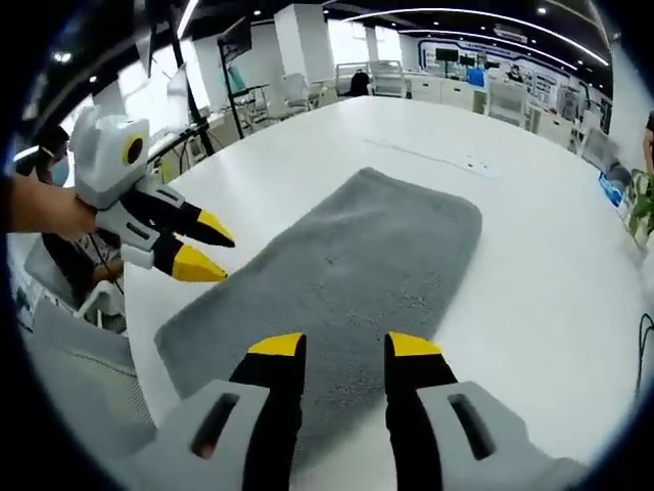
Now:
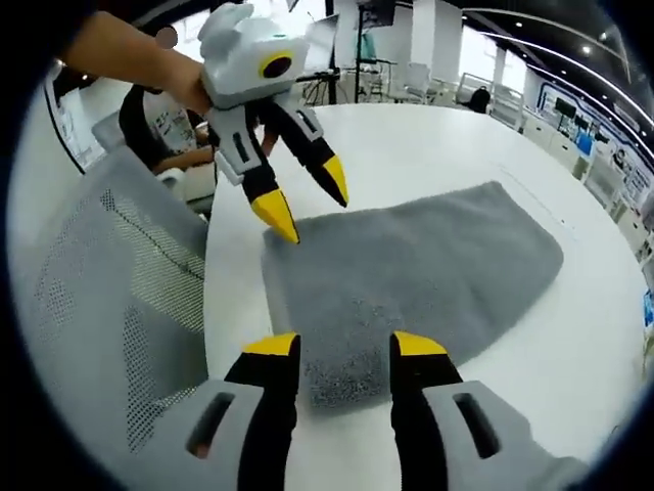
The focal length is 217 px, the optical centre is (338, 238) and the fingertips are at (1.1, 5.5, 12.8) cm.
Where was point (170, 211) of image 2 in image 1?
[95, 339]
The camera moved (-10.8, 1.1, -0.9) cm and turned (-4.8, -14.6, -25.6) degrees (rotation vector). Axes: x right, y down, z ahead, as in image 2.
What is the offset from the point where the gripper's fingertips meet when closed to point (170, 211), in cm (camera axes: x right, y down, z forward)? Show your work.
Match in image 1: (95, 339)
Lens distortion: too large to triangulate
Depth by eye ~ 21.0 cm
Right of the camera ~ -21.2 cm
Down from the camera ~ -3.5 cm
From the fingertips = (right, down, depth) - fingertips = (-21.2, -3.5, 21.0) - (1.1, 5.5, 12.8) = (-22.3, -9.0, 8.2) cm
Is that point where the fingertips would close? no
